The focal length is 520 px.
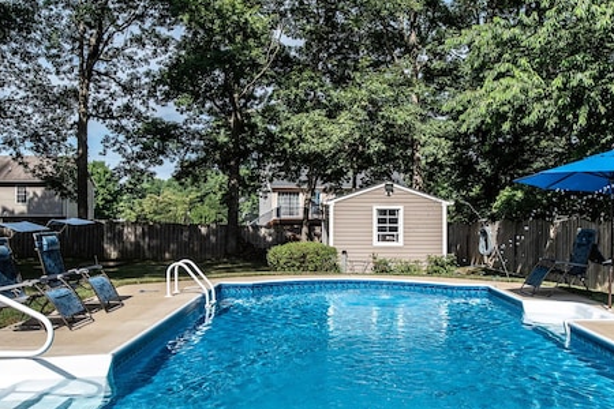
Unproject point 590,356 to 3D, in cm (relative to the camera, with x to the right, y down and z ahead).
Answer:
(365, 196, 638)

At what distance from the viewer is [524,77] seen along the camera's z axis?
42.5 ft

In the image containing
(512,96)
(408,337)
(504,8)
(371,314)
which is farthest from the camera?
(504,8)

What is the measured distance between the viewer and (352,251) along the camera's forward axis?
57.1 feet

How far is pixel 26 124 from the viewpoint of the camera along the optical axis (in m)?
23.0

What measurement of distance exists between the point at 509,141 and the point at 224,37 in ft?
38.3

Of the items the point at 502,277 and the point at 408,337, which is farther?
the point at 502,277

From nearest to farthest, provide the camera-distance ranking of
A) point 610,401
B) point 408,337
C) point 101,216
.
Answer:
1. point 610,401
2. point 408,337
3. point 101,216

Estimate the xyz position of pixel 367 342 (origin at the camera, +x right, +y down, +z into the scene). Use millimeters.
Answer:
(906, 2058, 7554)

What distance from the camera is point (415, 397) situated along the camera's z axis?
200 inches

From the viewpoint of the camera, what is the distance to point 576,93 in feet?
39.6

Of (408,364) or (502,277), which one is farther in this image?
(502,277)

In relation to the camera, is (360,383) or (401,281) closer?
(360,383)

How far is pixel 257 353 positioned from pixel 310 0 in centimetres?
1902

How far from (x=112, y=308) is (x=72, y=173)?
19.4 m

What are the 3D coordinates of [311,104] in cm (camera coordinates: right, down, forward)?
(22, -407, 2135)

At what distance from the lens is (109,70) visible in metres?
23.2

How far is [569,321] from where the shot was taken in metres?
7.46

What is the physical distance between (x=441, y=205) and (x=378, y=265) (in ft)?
10.00

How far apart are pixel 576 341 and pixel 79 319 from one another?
23.1 feet

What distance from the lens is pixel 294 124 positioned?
65.7ft

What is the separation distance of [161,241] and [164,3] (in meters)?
10.4

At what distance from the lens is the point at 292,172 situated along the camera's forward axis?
24.4m
